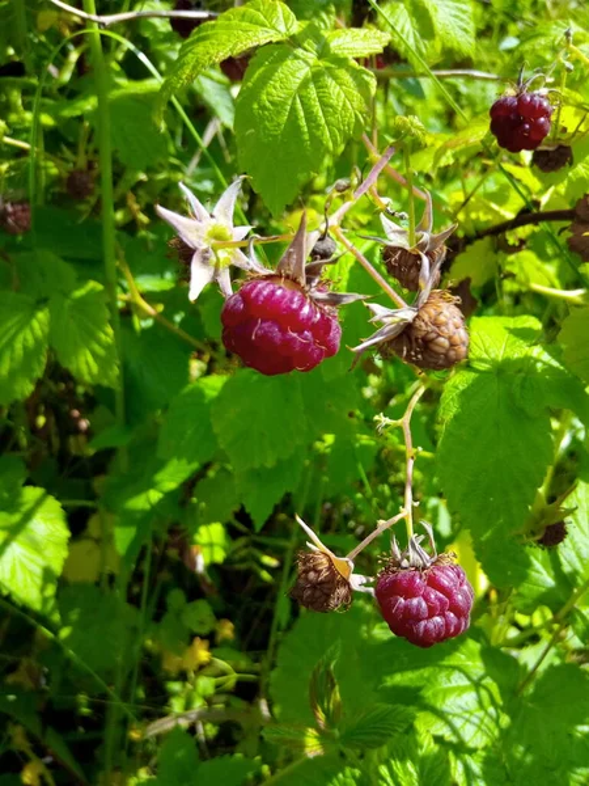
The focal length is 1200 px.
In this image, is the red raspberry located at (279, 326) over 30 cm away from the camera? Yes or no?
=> No.
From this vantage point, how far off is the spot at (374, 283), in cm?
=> 22.0 cm.
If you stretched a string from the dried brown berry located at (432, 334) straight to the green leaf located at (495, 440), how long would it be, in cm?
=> 4.0 cm.
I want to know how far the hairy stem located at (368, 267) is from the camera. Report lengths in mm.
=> 177 mm.
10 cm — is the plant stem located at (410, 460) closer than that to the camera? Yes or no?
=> No.
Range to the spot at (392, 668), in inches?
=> 9.4 in.
